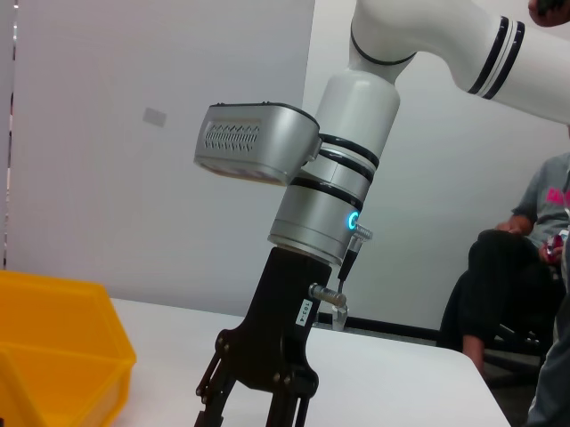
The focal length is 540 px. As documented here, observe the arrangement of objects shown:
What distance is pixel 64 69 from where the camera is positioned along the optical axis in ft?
2.482

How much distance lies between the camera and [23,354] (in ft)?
1.502

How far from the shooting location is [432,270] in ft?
9.250

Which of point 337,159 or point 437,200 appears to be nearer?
point 337,159

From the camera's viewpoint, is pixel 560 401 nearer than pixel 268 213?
No

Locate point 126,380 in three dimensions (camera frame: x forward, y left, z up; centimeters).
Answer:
(45.1, 12.5, -13.6)

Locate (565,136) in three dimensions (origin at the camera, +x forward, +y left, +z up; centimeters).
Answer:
(264.4, -138.5, 38.2)

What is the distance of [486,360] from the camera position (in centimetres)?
239.9

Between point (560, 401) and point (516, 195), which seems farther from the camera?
point (516, 195)

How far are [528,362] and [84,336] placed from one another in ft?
7.957

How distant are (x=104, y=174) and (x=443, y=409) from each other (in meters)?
0.537

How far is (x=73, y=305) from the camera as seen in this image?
45.3cm

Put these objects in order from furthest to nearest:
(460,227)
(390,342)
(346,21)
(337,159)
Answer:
1. (460,227)
2. (346,21)
3. (390,342)
4. (337,159)

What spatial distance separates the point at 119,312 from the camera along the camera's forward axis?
723 millimetres

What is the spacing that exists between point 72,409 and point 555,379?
131.7 cm

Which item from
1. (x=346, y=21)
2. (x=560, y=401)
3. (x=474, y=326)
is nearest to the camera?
(x=560, y=401)

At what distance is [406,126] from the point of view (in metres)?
2.668

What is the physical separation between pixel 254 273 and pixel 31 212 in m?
0.335

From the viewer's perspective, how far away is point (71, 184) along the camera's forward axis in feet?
2.574

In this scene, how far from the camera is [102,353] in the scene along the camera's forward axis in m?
0.457

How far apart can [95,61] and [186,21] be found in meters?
0.138

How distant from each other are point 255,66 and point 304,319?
457mm

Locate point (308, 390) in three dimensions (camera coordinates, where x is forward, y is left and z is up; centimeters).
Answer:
(36.8, -2.0, -11.9)
